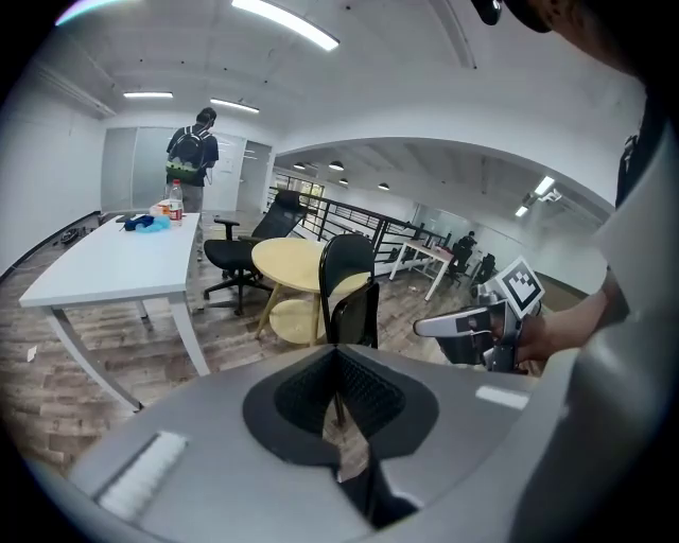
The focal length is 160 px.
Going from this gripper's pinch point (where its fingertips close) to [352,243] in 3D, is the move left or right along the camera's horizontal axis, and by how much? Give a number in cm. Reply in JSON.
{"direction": "right", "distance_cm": 6.8}

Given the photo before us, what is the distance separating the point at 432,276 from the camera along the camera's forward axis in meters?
3.597

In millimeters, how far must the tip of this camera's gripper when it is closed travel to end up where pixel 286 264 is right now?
601

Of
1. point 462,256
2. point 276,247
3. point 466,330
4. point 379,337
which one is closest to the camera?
point 466,330

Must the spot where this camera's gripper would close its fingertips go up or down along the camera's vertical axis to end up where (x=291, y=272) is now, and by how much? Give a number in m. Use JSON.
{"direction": "up", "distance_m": 0.040}

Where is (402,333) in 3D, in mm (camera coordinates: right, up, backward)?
(706, -675, -1512)

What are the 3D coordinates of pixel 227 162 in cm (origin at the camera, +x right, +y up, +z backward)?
(-317.2, 315.1, -368.7)

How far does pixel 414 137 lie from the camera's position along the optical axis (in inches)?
63.64

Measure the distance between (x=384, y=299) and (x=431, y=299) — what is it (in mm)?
1059

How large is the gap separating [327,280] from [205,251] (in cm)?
115.6

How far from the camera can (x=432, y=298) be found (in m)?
2.486

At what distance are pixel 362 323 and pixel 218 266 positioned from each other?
105.8 centimetres

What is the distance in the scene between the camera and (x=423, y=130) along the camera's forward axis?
150.2 centimetres

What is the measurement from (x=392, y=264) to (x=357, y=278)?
278.3cm

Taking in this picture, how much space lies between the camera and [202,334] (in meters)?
0.896

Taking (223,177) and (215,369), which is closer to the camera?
(215,369)

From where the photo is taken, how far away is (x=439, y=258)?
2105mm

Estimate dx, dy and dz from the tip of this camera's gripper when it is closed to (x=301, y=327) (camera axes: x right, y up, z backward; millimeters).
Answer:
(-207, -304, -817)

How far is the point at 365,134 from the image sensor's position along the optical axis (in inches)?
84.56

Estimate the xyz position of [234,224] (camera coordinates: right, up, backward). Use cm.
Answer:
(-93.9, 42.0, -133.6)

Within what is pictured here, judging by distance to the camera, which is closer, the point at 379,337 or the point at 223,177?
the point at 379,337

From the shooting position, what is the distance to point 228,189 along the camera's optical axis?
160.75 inches

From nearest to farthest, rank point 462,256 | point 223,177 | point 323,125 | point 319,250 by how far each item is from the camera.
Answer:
point 319,250, point 323,125, point 462,256, point 223,177

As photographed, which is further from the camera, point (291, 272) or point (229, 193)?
point (229, 193)

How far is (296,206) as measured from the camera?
1373 mm

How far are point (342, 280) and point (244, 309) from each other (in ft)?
3.511

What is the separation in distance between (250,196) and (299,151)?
216.4 cm
